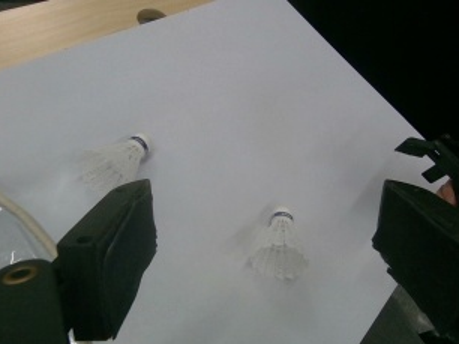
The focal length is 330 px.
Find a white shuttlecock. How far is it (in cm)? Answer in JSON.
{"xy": [278, 259], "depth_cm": 38.0}
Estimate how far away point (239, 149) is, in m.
0.43
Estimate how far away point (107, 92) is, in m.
0.40
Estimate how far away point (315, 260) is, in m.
0.40
